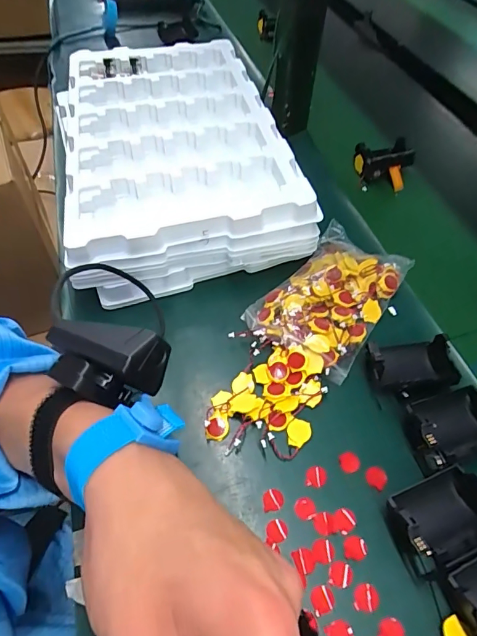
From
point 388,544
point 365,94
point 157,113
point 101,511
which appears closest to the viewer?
point 101,511

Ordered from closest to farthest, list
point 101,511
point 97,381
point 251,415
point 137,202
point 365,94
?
point 101,511, point 97,381, point 251,415, point 137,202, point 365,94

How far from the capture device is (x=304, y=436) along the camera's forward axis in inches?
14.20

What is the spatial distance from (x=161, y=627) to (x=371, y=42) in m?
1.064

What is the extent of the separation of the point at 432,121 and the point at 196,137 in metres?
0.891

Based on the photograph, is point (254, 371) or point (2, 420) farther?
point (254, 371)

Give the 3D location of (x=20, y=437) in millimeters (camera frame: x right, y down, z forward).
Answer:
(-123, 67, 243)

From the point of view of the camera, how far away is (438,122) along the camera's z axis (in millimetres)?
1111

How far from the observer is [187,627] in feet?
0.476

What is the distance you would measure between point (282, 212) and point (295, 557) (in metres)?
0.292

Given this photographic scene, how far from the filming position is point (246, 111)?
1.730ft

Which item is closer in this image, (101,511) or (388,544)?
(101,511)

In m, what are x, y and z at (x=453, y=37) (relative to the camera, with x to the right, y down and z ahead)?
(0.687, -0.895, 1.383)

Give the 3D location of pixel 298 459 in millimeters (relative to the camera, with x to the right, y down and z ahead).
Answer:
(49, 115, 351)

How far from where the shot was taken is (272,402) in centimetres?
37.3

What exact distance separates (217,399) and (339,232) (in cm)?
22.0

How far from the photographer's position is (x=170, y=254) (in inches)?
16.61

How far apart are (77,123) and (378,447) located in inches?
19.65

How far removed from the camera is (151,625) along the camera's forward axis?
0.477 feet

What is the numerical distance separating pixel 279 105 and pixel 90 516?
1.821 feet

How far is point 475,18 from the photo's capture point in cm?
126.7

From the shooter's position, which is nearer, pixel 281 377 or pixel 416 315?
pixel 281 377

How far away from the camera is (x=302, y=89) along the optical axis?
1.829 feet
